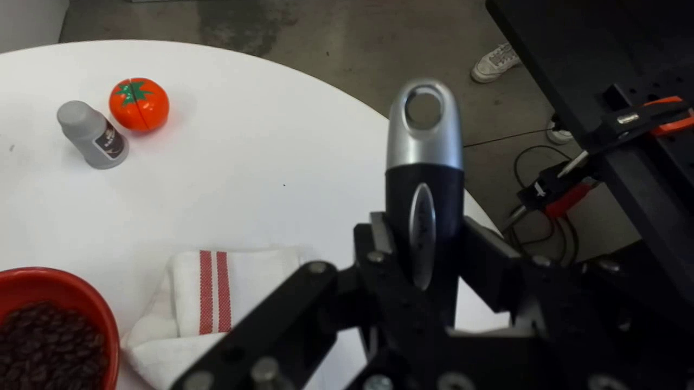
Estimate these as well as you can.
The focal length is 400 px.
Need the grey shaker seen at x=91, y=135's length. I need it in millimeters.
around 77 millimeters
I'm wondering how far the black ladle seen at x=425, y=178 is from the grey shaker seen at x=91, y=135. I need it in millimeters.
Looks like 363 millimeters.
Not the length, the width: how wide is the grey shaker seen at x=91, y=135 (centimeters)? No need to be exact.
It measures about 4 centimeters.
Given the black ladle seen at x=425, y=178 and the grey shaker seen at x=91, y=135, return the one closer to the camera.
The black ladle is closest.
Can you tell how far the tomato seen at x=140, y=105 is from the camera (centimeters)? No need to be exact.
I'd say 42 centimeters.
